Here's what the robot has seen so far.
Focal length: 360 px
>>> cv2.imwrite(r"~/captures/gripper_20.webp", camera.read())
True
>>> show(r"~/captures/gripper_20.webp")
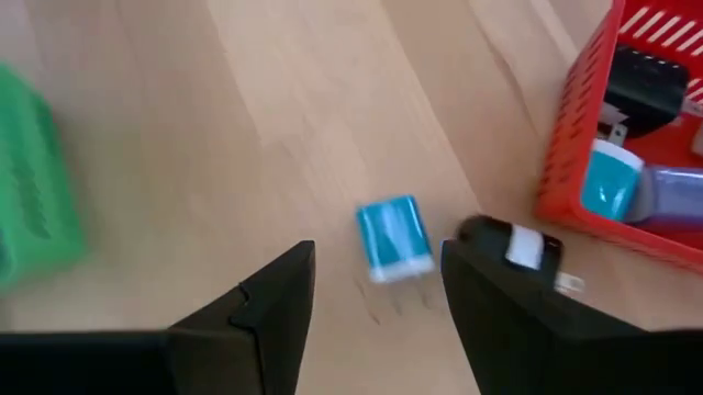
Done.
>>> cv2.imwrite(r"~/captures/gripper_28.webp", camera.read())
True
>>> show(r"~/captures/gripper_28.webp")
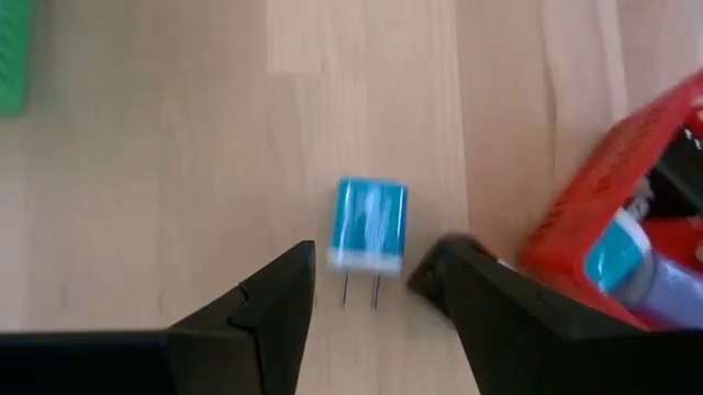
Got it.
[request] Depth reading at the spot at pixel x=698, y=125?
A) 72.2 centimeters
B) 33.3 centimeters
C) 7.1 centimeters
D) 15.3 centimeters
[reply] D
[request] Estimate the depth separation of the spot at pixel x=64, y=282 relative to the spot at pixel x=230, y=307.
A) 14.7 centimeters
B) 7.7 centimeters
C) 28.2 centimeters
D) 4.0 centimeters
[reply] B
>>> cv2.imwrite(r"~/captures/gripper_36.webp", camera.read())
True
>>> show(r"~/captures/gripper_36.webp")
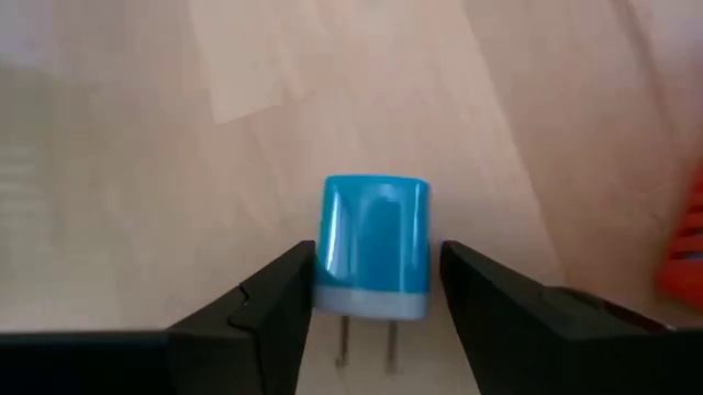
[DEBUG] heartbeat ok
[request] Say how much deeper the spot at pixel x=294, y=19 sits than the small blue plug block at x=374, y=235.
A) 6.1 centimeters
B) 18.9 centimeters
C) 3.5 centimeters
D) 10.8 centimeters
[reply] C
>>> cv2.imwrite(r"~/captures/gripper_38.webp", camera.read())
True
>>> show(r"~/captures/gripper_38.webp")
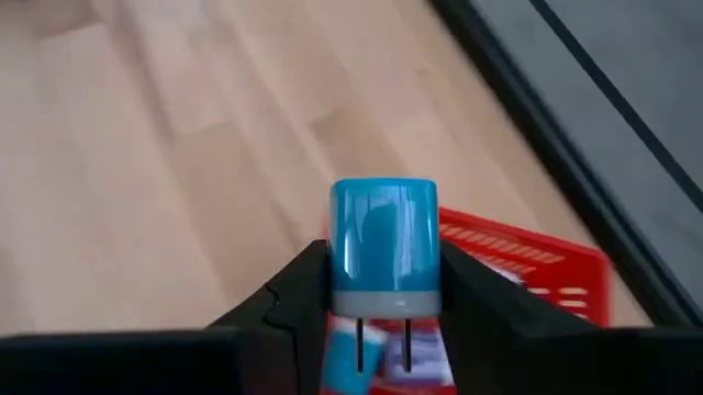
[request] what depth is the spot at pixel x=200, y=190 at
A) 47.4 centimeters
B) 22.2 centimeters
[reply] B
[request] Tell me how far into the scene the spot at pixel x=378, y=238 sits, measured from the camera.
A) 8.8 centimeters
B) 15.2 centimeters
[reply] A
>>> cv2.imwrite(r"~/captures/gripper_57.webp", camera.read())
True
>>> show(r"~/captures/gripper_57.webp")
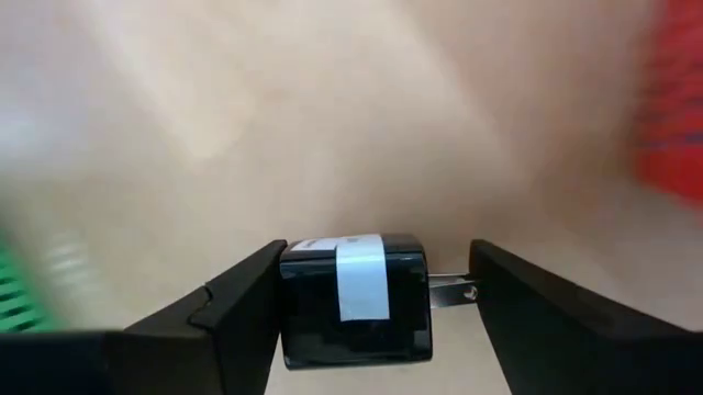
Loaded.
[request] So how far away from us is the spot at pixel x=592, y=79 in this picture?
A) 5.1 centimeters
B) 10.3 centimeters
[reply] B
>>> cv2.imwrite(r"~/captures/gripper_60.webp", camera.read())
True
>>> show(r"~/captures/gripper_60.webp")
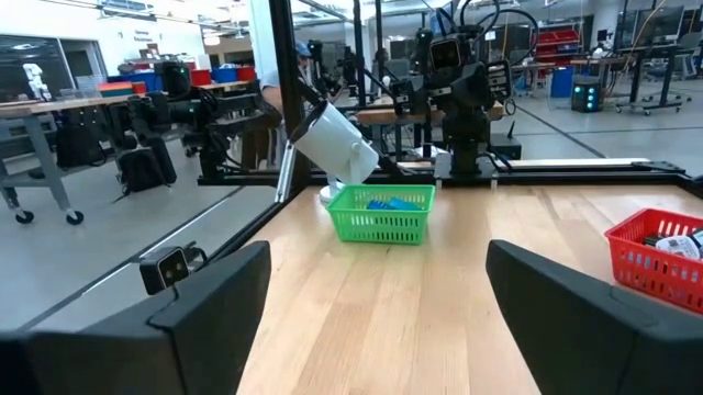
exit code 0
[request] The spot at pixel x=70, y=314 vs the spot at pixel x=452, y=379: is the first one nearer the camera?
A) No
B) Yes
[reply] A
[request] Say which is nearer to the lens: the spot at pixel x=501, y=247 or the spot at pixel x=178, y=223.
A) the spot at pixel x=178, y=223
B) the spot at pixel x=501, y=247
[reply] B
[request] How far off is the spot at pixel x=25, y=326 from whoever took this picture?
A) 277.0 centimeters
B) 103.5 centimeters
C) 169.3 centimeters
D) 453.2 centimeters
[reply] C
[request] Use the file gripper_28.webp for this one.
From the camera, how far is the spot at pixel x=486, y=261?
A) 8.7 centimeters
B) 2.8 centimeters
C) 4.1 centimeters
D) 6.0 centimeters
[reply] A
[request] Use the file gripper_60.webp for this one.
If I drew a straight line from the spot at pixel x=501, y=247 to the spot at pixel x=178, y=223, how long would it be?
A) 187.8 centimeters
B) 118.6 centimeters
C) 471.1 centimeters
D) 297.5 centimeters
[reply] D
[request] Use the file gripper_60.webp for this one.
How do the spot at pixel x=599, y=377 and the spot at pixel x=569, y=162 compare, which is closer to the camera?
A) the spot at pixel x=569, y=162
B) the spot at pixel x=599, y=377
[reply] B
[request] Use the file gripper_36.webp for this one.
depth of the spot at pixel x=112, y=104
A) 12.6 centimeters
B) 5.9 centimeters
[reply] A
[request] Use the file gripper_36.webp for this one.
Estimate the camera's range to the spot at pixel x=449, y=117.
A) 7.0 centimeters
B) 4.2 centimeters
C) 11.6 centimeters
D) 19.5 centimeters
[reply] C
